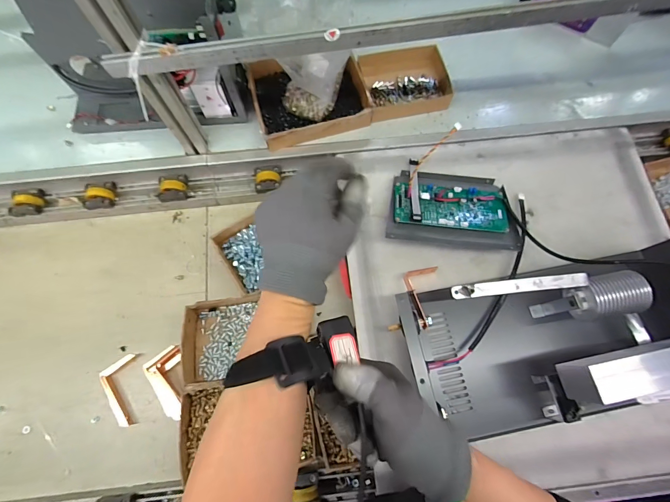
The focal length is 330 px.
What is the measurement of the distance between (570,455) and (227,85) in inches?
32.78

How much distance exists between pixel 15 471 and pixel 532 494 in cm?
79.6

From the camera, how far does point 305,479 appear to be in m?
0.53

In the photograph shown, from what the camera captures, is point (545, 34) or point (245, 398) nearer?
point (245, 398)

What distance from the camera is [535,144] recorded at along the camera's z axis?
27.20 inches

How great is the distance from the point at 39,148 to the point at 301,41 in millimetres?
624

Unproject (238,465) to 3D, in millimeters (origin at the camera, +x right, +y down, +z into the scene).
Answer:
(-66, 146, 227)

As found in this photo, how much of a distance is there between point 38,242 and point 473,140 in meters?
0.94

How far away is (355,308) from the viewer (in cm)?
58.4

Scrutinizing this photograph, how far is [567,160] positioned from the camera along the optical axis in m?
0.68

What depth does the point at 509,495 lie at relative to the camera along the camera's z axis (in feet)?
0.83

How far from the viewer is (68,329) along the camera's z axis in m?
0.66

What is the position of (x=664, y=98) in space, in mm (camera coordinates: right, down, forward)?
(776, -359, 789)

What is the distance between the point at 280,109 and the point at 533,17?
1.456ft

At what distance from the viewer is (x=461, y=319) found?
568 mm

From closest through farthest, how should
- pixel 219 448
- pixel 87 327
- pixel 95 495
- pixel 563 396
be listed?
pixel 219 448 < pixel 563 396 < pixel 95 495 < pixel 87 327

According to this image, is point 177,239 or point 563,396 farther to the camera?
point 177,239

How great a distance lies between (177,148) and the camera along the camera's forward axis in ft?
2.23

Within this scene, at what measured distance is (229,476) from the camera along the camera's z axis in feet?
0.74

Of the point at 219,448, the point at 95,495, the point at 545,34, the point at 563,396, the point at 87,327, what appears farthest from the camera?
the point at 545,34

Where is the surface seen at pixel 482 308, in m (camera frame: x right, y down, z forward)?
(0.247, 0.097, 0.560)

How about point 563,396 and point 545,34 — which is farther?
point 545,34

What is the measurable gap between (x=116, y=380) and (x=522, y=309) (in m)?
0.75
